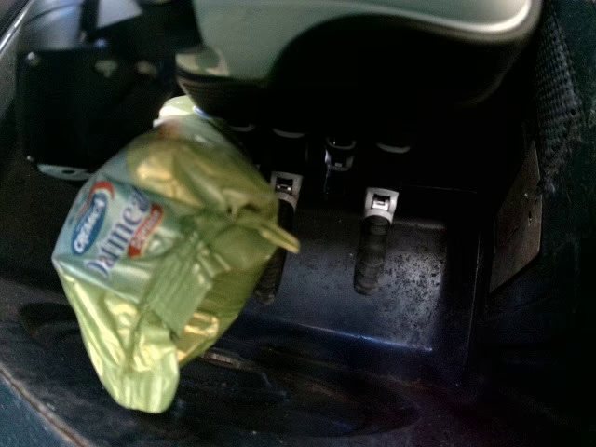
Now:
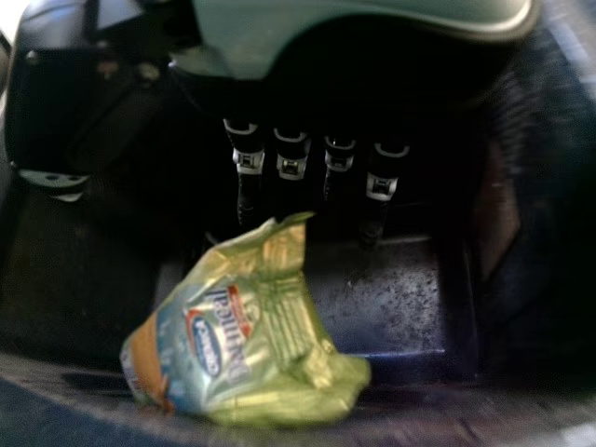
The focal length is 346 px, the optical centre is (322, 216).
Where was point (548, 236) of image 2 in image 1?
[568, 277]
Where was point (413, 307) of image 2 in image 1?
[410, 296]
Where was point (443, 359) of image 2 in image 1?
[429, 358]
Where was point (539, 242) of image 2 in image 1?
[556, 279]
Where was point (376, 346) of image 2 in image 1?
[364, 327]
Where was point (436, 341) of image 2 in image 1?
[426, 337]
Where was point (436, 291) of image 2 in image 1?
[438, 285]
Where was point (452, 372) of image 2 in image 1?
[434, 373]
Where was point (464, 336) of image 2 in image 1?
[455, 340]
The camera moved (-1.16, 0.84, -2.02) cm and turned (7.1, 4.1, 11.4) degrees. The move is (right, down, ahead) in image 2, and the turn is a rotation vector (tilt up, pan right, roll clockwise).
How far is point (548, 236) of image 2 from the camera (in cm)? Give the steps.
Same point in image 1: (568, 277)
Lens distortion: too large to triangulate
Estimated depth ≈ 11.8 cm
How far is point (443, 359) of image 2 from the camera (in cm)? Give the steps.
Same point in image 1: (429, 358)
Lens distortion: too large to triangulate
Estimated depth ≈ 29.6 cm
